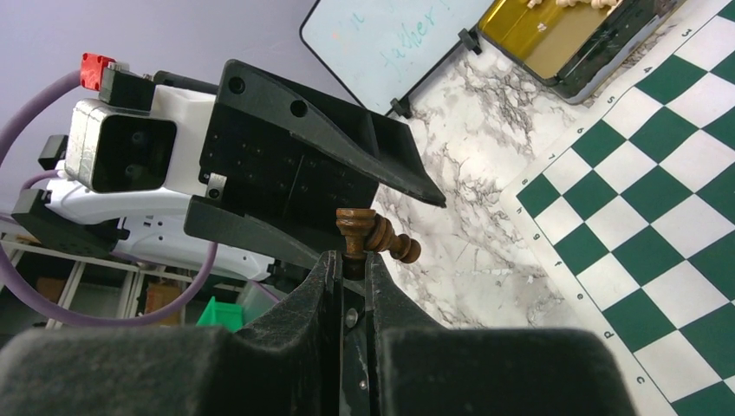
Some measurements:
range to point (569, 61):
13.8 inches
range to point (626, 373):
11.4 inches
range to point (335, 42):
24.4 inches
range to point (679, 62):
12.7 inches
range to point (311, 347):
2.4 inches
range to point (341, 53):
24.6 inches
